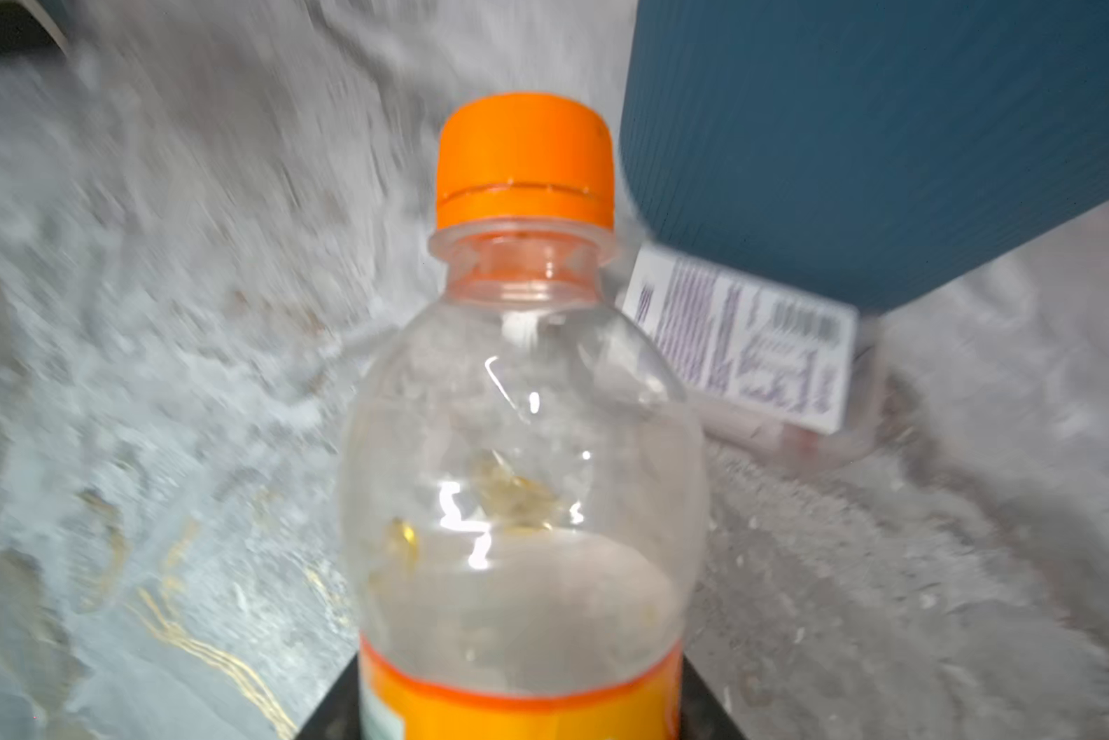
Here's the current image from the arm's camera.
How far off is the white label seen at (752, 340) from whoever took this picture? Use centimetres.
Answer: 19.3 centimeters
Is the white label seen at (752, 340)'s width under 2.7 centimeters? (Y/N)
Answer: N
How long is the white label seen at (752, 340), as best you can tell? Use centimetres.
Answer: 9.4 centimeters
